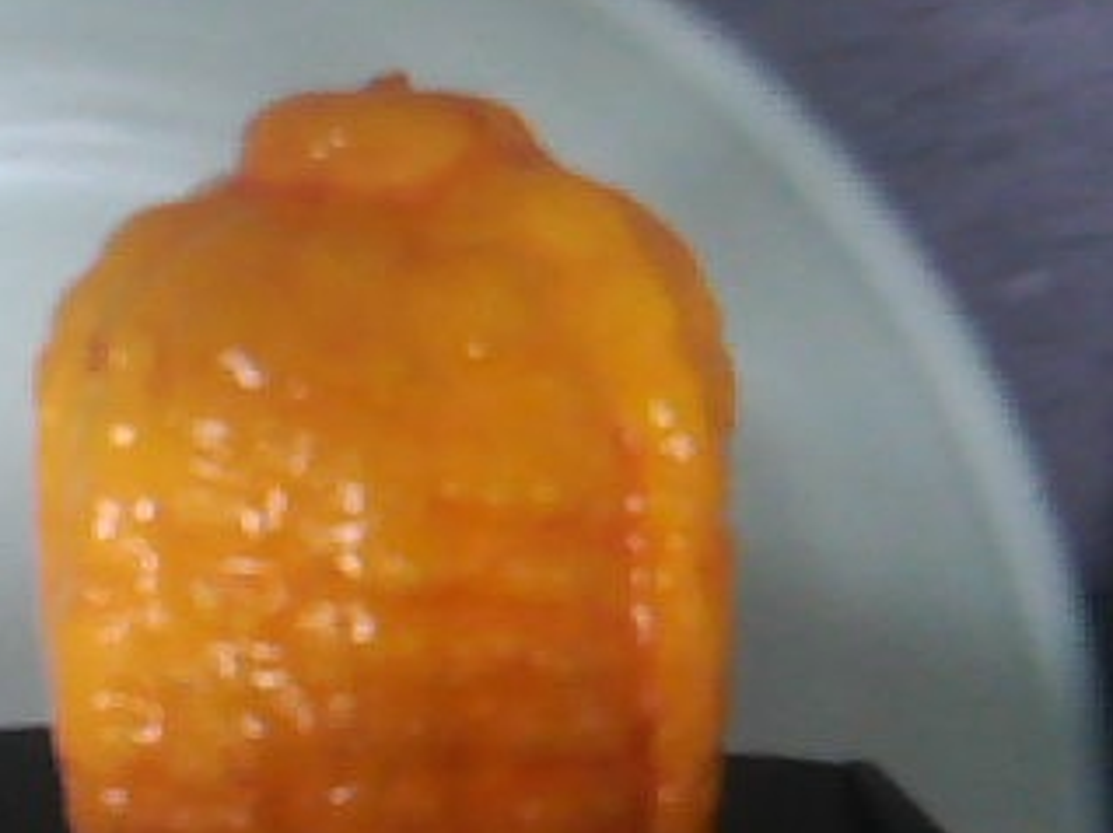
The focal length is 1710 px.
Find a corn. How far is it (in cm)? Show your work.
Location: (386, 400)
Edges: (61, 743), (719, 743)
Apparent size = 719 − 61 = 658 px
True size ≈ 3.7 cm
Depth = focal length × true size ÷ apparent size = 1710 × 3.7 ÷ 658 = 9.6 cm
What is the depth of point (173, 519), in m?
0.09
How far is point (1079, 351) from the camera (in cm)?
17.4
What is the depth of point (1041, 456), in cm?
17.4
